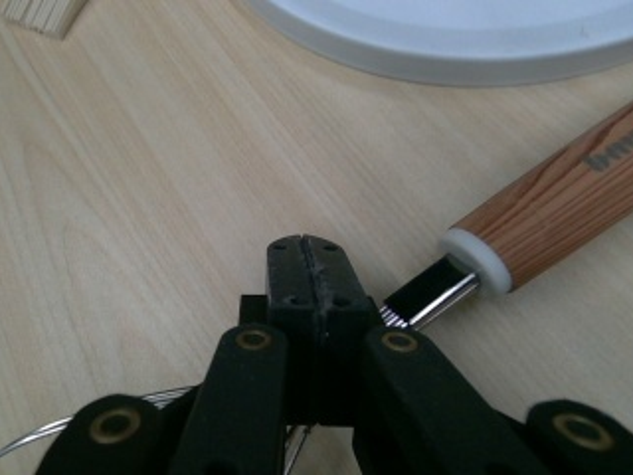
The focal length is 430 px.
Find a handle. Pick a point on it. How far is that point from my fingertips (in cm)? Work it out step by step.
Where the fingertips would meet: at (292, 262), depth ≈ 11.2 cm
Handle: at (590, 185), depth ≈ 10.3 cm
Forward = object depth − fingertip depth = 10.3 − 11.2 = -0.9 cm
Right of the fingertips ≈ 7.1 cm
Down from the fingertips ≈ -1.9 cm
Distance = √(forward² + right² + down²) = √((-0.9)² + 7.1² + (-1.9)²) = 7.4 cm
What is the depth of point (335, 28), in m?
0.135
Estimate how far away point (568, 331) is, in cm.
10.9
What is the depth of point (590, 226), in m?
0.104
